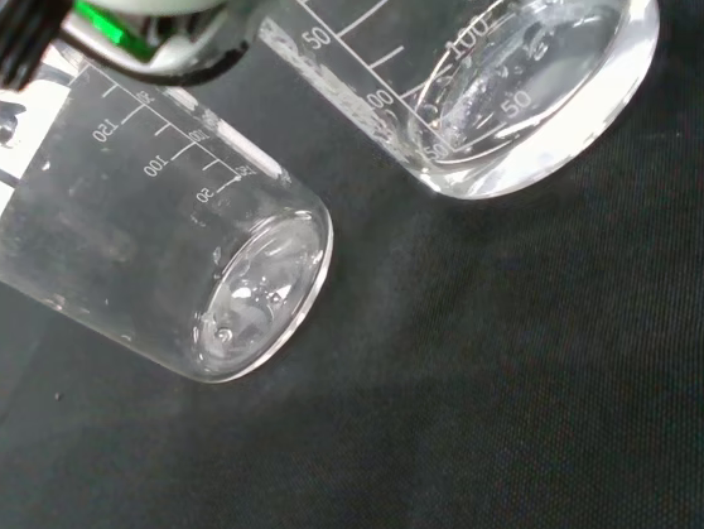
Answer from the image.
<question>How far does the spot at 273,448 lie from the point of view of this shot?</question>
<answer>0.172m</answer>
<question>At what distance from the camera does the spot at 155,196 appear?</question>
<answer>0.185m</answer>
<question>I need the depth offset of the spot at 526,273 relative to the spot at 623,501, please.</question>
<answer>0.037m</answer>
